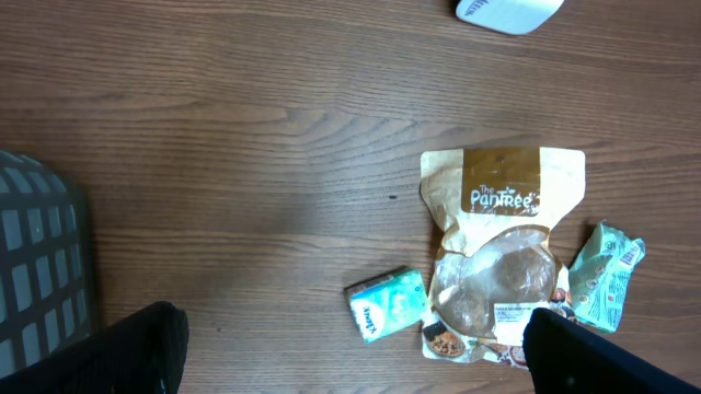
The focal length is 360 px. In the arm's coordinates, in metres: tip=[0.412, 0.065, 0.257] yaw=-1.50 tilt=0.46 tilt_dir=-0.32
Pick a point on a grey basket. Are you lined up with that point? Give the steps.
Grey basket: pixel (47, 275)
Spot straight below the gripper: (302, 222)
Gap right in the picture ≈ -0.174 m
Gap up in the picture ≈ -0.025 m
Picture right, in the arm's axes = (cos(yaw), sin(yaw)) = (cos(-1.50), sin(-1.50)) = (0.071, -0.997)
Picture up, in the arm's axes = (-sin(yaw), cos(yaw)) = (0.997, 0.071)
Move = gap right × picture right + gap up × picture up = -0.174 × (0.071, -0.997) + (-0.025) × (0.997, 0.071) = (-0.037, 0.172) m
Goal = tip + move = (0.412, 0.065) + (-0.037, 0.172) = (0.375, 0.237) m
Length of the move = √((-0.037)² + 0.172²) = 0.176 m
Lined up (within 0.02 m)? 0.176 ≥ 0.02, so no
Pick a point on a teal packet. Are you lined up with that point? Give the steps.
Teal packet: pixel (609, 257)
Spot straight below the gripper: (302, 222)
Gap right in the picture ≈ 0.339 m
Gap up in the picture ≈ -0.040 m
Picture right, in the arm's axes = (cos(yaw), sin(yaw)) = (cos(-1.50), sin(-1.50)) = (0.071, -0.997)
Picture up, in the arm's axes = (-sin(yaw), cos(yaw)) = (0.997, 0.071)
Move = gap right × picture right + gap up × picture up = 0.339 × (0.071, -0.997) + (-0.040) × (0.997, 0.071) = (-0.016, -0.341) m
Goal = tip + move = (0.412, 0.065) + (-0.016, -0.341) = (0.396, -0.276) m
Length of the move = √((-0.016)² + (-0.341)²) = 0.341 m
Lined up (within 0.02 m)? 0.341 ≥ 0.02, so no
